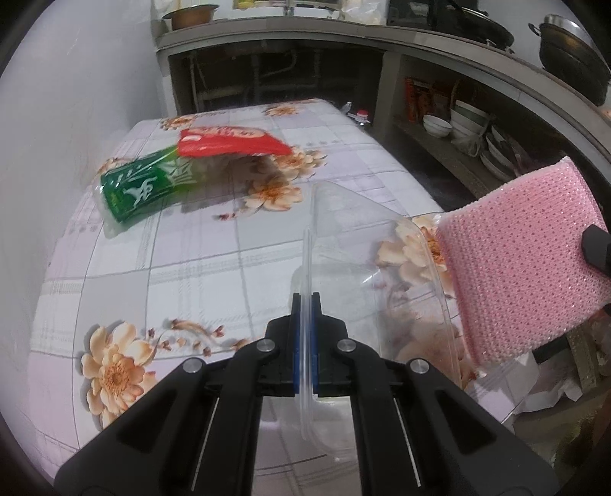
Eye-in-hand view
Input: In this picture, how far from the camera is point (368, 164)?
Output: 34.3 centimetres
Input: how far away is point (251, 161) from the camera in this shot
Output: 33.5 centimetres
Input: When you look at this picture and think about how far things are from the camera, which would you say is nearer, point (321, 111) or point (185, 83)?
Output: Point (321, 111)
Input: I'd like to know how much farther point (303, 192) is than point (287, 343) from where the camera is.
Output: 20.6 centimetres
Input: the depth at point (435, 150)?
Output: 73.8 centimetres
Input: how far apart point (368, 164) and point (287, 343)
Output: 32.3 centimetres
